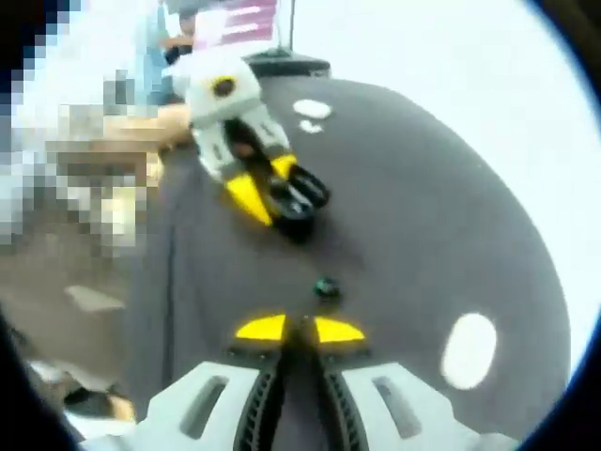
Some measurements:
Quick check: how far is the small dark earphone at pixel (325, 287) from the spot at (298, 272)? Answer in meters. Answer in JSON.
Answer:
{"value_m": 0.027}
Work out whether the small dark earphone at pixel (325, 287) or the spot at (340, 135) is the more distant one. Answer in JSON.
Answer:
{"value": "spot at (340, 135)"}
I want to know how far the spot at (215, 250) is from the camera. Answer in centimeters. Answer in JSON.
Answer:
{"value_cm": 15.7}
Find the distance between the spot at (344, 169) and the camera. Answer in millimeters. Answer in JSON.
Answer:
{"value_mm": 227}
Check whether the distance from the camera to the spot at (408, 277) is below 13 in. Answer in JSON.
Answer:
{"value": true}
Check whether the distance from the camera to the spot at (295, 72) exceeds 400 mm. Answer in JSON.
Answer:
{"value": true}
